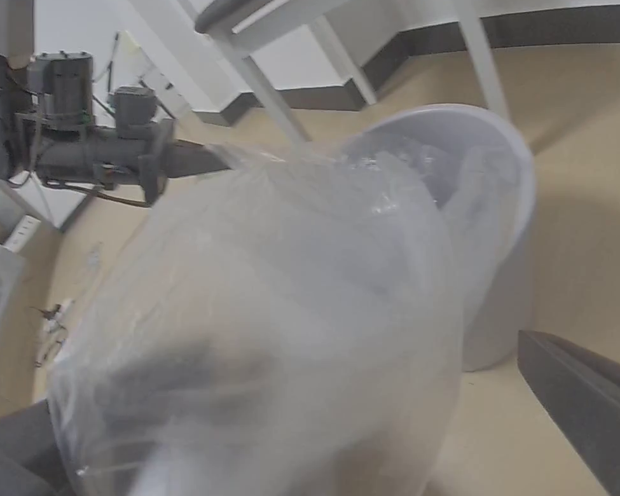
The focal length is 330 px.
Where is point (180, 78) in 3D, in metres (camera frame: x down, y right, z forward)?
(-0.776, -0.646, 1.410)

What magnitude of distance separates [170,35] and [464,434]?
157.5 cm

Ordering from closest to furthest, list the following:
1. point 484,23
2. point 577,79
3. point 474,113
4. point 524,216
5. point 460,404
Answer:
point 524,216 < point 474,113 < point 460,404 < point 577,79 < point 484,23

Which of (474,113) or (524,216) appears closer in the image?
(524,216)

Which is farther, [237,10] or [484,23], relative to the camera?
[484,23]

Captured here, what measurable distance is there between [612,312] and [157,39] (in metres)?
1.642

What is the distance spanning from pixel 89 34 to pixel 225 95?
2.019 m

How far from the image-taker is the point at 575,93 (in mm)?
445

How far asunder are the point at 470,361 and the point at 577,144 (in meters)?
0.387

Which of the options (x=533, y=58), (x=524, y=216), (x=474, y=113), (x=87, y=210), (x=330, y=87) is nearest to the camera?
(x=524, y=216)

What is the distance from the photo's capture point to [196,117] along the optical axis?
2.103m

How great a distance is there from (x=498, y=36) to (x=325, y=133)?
0.548 m

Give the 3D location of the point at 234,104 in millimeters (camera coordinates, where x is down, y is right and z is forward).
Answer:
(-652, -368, 1440)

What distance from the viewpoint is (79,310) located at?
1.306 m

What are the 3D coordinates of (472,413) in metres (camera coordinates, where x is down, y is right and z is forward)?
(0.196, 0.174, 0.336)

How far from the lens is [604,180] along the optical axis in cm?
34.9

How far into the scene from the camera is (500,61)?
62.6 centimetres

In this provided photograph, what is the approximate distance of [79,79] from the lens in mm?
259

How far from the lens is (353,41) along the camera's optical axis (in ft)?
2.547

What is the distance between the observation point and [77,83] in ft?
0.856

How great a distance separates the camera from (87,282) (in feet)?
4.671

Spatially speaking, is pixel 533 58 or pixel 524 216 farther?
pixel 533 58

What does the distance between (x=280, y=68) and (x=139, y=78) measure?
210.4cm
